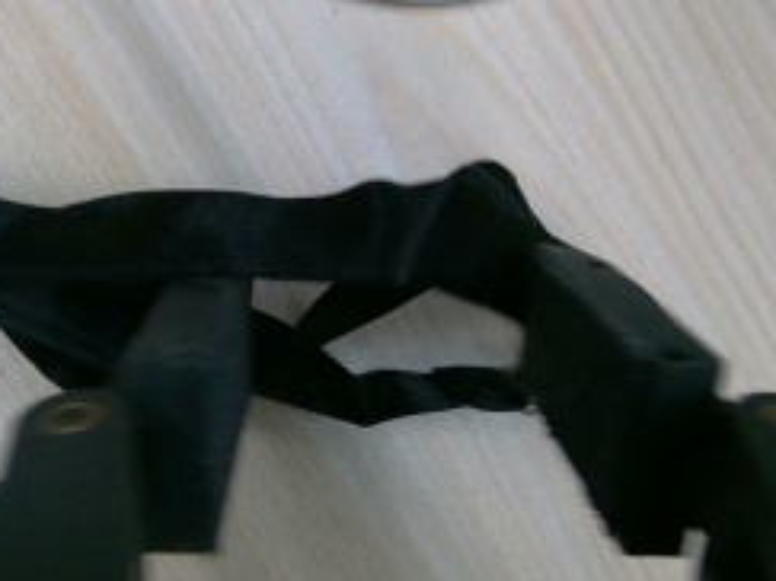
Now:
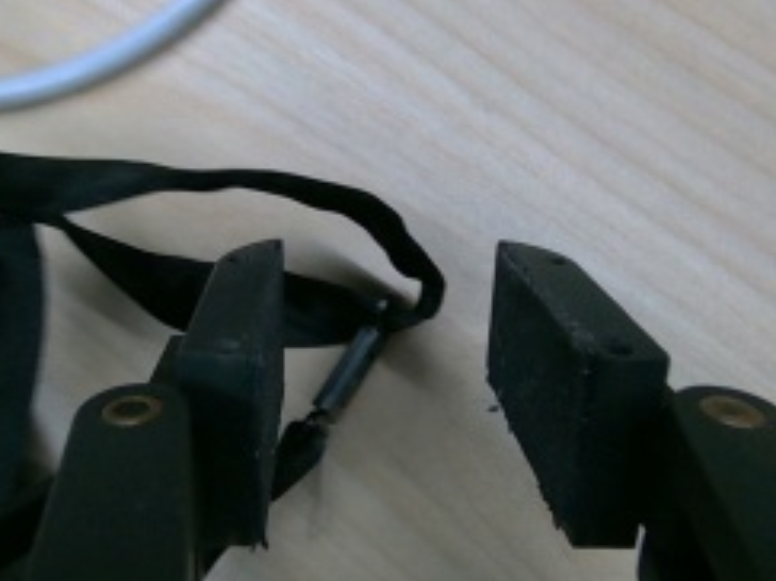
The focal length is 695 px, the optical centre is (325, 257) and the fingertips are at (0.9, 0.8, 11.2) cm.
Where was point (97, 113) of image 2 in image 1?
[398, 33]
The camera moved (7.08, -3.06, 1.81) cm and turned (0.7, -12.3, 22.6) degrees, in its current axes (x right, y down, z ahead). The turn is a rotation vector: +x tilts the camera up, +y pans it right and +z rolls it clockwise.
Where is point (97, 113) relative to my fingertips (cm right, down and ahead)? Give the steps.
Same point in image 1: (398, 33)
Lens distortion: small
With the camera's turn undone = (398, 33) rotated by (-0.7, 12.3, -22.6) degrees = (455, -6)
Shift in x = 455 - 97 = 358 px
Pixels from centre = 455 - 325 = 130 px
Depth = (focal length * move right - pixels from centre * move ahead) / shift = (695 * 7.08 - 130 * 1.81) / 358 = (4920.6 - 235.3) / 358 = 4685.3 / 358 = 13.1 cm
Right of the camera = (x - centre x) * depth / focal length = (97 - 325) * 13.1 / 695 = -4.3 cm
Down from the camera = (y - centre y) * depth / focal length = (113 - 257) * 13.1 / 695 = -2.7 cm
Offset = (right, down, depth) - fingertips = (-4.3, -2.7, 13.1) - (0.9, 0.8, 11.2) = (-5.2, -3.5, 1.9) cm
Would closing now pinch that exact spot? no
